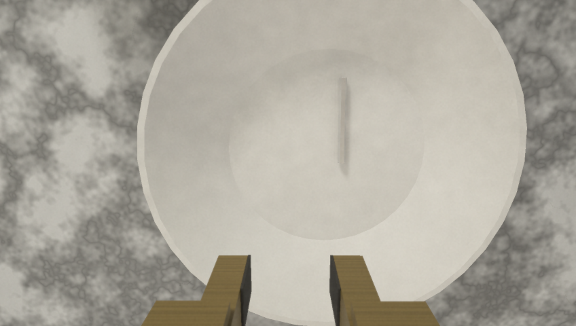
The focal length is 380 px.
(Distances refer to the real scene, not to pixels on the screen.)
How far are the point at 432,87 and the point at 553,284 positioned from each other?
133mm

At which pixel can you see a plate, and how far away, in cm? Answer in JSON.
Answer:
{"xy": [278, 143], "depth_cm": 18.4}

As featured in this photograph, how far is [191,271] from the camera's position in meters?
0.178

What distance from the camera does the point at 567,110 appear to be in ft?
0.604

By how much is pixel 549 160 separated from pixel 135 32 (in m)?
0.210

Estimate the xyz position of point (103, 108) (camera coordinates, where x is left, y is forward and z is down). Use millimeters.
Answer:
(89, 183, -26)

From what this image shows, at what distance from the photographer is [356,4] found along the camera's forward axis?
0.159m

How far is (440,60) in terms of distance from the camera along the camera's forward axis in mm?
166

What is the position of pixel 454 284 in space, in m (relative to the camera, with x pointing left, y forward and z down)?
(-0.091, 0.208, 0.067)

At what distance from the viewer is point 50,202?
195 millimetres

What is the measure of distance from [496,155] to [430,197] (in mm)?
35

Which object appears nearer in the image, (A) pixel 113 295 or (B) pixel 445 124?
(B) pixel 445 124

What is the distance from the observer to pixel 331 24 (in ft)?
0.543

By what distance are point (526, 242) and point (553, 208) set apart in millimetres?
22

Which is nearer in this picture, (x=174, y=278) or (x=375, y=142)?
(x=375, y=142)

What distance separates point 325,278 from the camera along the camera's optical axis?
192 millimetres

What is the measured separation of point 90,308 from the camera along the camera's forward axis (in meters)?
0.211
